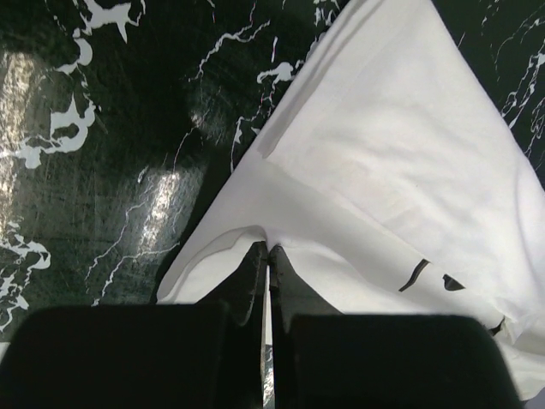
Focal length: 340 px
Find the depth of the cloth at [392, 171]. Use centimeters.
23.1 cm
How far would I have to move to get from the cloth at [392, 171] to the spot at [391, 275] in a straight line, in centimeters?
10.7 cm
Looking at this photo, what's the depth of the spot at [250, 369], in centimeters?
5.6 cm
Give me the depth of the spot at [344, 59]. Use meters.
0.181 m
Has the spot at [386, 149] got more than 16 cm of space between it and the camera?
yes
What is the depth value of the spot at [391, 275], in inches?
11.5 in
